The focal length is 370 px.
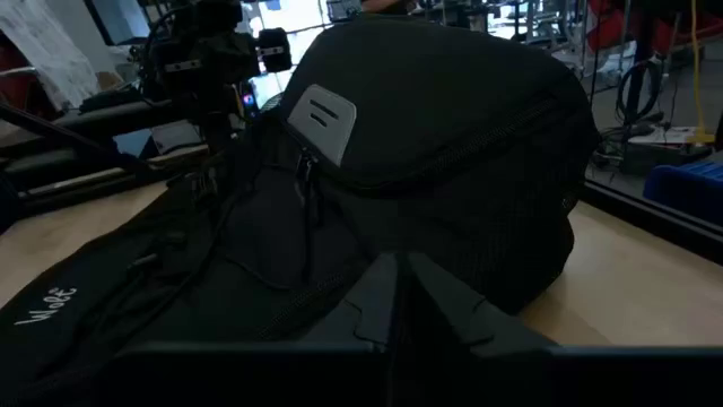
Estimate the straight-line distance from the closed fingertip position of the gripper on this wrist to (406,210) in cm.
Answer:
10.6

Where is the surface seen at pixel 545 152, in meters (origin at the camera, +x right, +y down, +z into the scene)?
(0.097, -0.028, 0.197)

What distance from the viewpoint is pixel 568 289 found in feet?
0.930

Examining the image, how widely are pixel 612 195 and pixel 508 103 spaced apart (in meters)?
0.219

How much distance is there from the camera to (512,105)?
192 mm

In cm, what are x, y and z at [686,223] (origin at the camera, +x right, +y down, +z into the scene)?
(26.3, 1.5, 29.7)

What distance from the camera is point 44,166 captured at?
658mm

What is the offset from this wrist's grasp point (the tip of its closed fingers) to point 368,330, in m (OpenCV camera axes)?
(-0.010, 0.003, -0.047)

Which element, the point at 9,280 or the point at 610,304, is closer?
the point at 610,304

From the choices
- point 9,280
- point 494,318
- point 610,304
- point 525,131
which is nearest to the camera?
point 494,318

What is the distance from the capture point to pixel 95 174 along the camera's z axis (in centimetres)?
68.6

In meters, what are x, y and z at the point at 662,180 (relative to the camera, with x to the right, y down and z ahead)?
(0.932, -0.077, 1.135)

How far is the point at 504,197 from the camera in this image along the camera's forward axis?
203mm

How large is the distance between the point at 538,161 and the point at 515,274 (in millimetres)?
71

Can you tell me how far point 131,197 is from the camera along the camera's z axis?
645 millimetres

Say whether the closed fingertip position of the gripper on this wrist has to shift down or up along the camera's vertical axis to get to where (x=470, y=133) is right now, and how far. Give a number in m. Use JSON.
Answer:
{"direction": "up", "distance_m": 0.056}

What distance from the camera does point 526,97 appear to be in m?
0.191

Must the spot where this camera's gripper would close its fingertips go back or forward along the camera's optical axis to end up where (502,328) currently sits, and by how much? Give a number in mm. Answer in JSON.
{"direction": "back", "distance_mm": 46}

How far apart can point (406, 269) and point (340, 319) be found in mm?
32

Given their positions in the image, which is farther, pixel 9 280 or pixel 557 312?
pixel 9 280

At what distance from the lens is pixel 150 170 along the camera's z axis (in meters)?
0.673

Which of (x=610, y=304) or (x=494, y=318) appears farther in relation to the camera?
(x=610, y=304)

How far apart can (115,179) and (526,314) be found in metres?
0.726

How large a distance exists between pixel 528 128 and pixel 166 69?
482 millimetres

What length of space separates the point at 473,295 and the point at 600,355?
0.042 meters

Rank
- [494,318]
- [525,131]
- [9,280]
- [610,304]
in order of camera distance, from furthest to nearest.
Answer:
[9,280]
[610,304]
[525,131]
[494,318]

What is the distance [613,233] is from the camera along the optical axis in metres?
0.330
